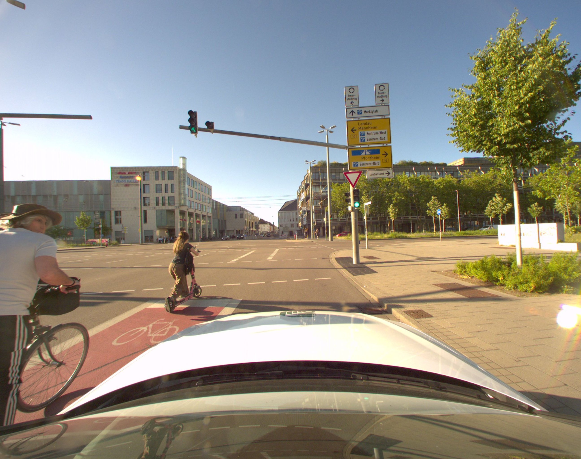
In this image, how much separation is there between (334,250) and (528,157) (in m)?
11.6

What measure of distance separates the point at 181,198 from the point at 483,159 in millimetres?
66465

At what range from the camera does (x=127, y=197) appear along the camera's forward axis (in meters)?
59.3

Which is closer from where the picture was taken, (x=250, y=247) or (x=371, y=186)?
(x=250, y=247)

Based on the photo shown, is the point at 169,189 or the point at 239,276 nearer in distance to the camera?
the point at 239,276

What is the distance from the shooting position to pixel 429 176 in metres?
59.5

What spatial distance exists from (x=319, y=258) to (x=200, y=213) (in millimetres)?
72876

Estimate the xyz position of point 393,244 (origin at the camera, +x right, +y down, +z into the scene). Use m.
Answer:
(9.21, 1.48, 20.18)

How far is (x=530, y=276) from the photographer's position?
14.9 feet

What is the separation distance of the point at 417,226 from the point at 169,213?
243ft

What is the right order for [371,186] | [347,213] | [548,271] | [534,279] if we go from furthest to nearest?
[347,213] → [371,186] → [548,271] → [534,279]

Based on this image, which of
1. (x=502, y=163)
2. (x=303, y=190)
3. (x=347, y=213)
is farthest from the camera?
(x=303, y=190)

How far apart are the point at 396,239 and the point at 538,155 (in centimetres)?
2300

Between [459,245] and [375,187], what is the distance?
4518 centimetres

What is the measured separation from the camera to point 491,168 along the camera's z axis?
238 inches

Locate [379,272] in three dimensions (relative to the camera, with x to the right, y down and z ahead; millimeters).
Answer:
(2853, 1484, 7322)

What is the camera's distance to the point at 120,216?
59023 mm

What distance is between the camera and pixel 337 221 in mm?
64555

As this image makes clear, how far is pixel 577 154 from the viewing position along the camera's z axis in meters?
15.5

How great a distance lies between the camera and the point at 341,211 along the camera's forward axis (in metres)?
60.3

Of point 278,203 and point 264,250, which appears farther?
point 278,203

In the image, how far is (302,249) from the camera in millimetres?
18024

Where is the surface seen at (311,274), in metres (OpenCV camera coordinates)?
(0.57, 1.59, 7.57)
